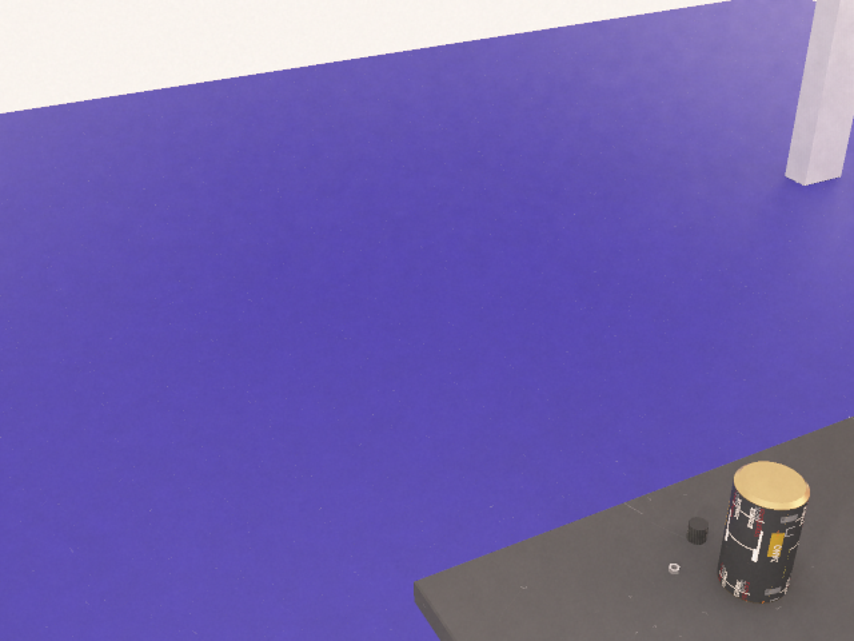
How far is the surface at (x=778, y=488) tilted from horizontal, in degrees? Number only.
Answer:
0
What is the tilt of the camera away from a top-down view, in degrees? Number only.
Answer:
59
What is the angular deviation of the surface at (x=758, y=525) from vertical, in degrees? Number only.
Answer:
0
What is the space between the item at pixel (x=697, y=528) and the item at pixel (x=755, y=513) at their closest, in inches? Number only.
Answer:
1.1
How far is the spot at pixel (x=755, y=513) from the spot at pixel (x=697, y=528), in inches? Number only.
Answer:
4.8
